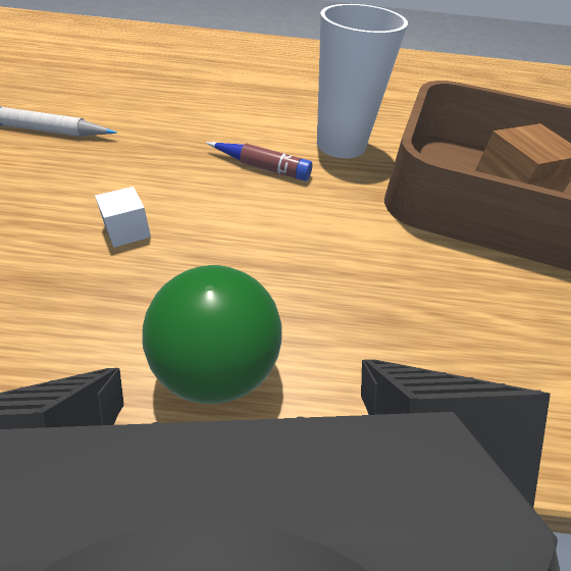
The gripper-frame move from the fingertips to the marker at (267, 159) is 1.1 cm right, 9.1 cm up and 22.0 cm forward.
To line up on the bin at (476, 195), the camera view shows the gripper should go up.
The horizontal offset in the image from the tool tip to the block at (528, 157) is 20.0 cm right.
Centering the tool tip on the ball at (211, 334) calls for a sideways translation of 1.4 cm left.
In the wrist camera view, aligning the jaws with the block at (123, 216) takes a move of 8.3 cm left and 5.1 cm up.
